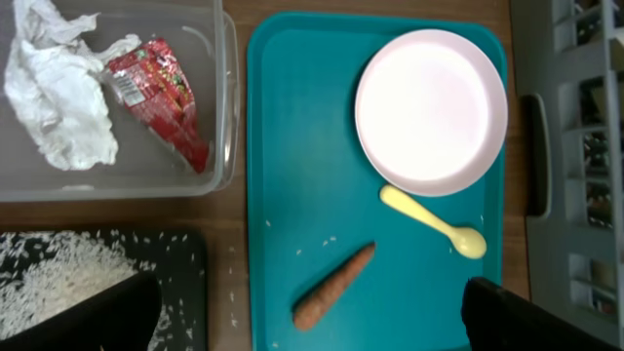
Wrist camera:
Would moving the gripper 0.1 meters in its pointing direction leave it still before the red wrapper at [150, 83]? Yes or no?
yes
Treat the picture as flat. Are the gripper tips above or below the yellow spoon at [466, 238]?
below
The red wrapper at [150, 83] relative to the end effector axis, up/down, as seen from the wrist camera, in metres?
up by 0.02 meters
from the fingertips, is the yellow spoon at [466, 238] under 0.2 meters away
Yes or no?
no
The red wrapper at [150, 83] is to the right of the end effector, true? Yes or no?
no
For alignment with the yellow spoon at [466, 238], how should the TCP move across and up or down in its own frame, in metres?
right by 0.19 meters and down by 0.16 meters
